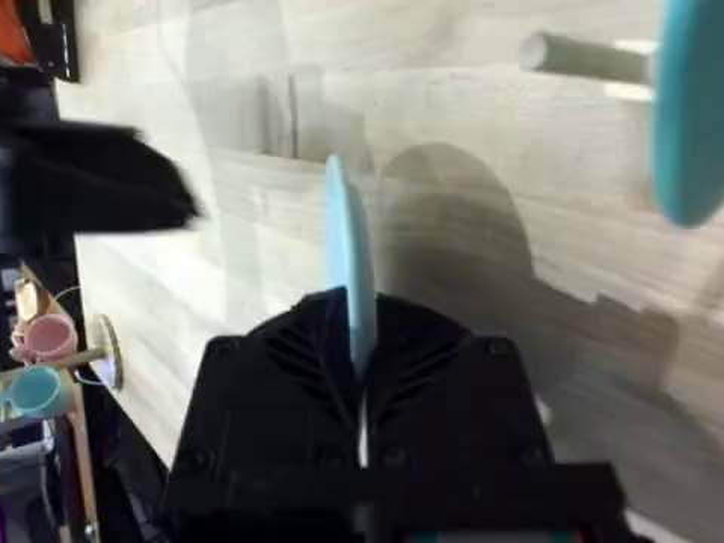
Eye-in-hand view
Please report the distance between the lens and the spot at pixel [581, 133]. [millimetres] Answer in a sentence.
In camera coordinates, the spot at pixel [581, 133] has a depth of 184 millimetres.
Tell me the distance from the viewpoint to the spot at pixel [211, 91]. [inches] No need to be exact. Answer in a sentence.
Relative to the camera, the spot at pixel [211, 91] sits at a depth of 15 inches.
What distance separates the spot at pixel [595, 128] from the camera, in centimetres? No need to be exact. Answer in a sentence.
The spot at pixel [595, 128] has a depth from the camera of 18 centimetres.
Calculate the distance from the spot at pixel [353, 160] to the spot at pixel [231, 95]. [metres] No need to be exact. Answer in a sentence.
The distance separating the spot at pixel [353, 160] and the spot at pixel [231, 95] is roughly 0.14 metres.
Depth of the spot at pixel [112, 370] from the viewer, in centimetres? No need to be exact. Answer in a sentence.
From the lens, the spot at pixel [112, 370] is about 72 centimetres away.
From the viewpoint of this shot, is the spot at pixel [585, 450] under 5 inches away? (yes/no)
no
